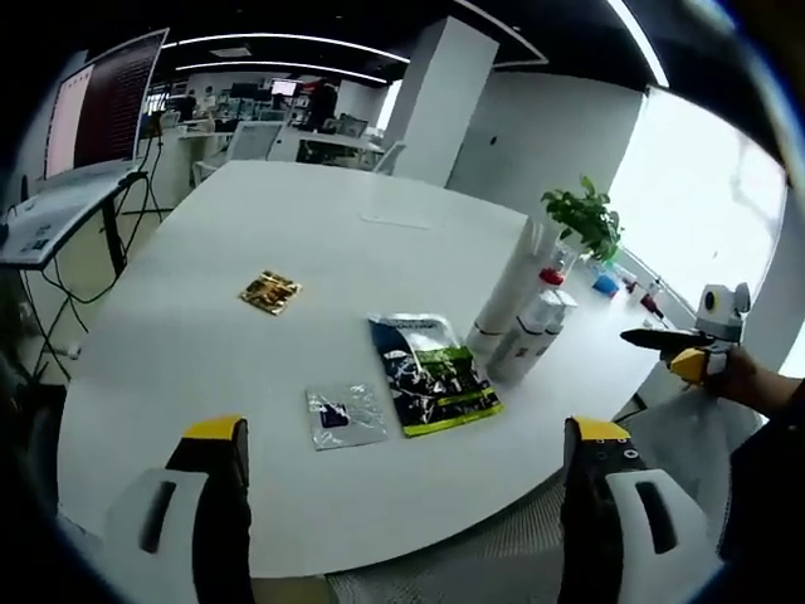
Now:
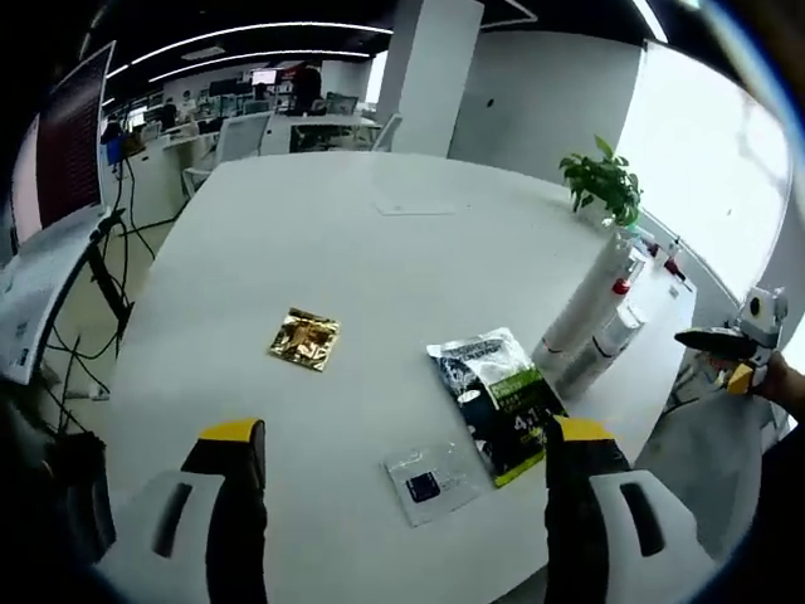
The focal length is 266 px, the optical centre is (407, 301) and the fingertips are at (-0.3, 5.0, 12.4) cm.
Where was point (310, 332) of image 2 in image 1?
[275, 288]
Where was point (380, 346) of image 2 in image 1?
[329, 307]
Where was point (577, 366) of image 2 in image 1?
[504, 345]
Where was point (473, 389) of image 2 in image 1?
[400, 350]
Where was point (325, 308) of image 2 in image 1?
[292, 275]
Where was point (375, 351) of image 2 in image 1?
[324, 310]
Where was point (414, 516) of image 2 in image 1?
[320, 440]
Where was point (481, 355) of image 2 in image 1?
[414, 328]
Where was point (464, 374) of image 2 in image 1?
[395, 338]
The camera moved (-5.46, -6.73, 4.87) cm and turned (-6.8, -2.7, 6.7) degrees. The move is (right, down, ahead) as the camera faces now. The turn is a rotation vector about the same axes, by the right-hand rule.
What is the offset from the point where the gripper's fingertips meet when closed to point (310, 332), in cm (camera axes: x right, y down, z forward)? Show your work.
Same point in image 1: (275, 288)
Lens distortion: small
With the camera's turn undone = (275, 288) rotated by (6.8, 2.7, -6.7) degrees = (287, 271)
Parallax in y = 271 - 332 = -61 px
Pixels from centre = 271 - 301 = -30 px
Depth = (focal length * move down - pixels from centre * move ahead) / parallax = (266 * (-6.73) - (-30) * 4.87) / (-61) = (-1790.18 - (-146.1)) / (-61) = -1644.08 / (-61) = 27.0 cm
Right of the camera ≈ -10.3 cm
Down from the camera ≈ 3.3 cm
Offset = (right, down, depth) - fingertips = (-10.3, 3.3, 27.0) - (-0.3, 5.0, 12.4) = (-10.0, -1.7, 14.6) cm
Would the fingertips close on that exact spot? no
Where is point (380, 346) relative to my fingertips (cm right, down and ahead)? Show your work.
Same point in image 1: (329, 307)
Lens distortion: small
With the camera's turn undone = (329, 307) rotated by (6.8, 2.7, -6.7) degrees = (342, 284)
Parallax in y = 284 - 346 = -62 px
Pixels from centre = 284 - 301 = -17 px
Depth = (focal length * move down - pixels from centre * move ahead) / parallax = (266 * (-6.73) - (-17) * 4.87) / (-62) = (-1790.18 - (-82.79)) / (-62) = -1707.39 / (-62) = 27.5 cm
Right of the camera = (x - centre x) * depth / focal length = (380 - 407) * 27.5 / 266 = -2.8 cm
Down from the camera = (y - centre y) * depth / focal length = (346 - 301) * 27.5 / 266 = 4.7 cm
Offset = (right, down, depth) - fingertips = (-2.8, 4.7, 27.5) - (-0.3, 5.0, 12.4) = (-2.5, -0.3, 15.1) cm
Would the fingertips close on that exact spot? no
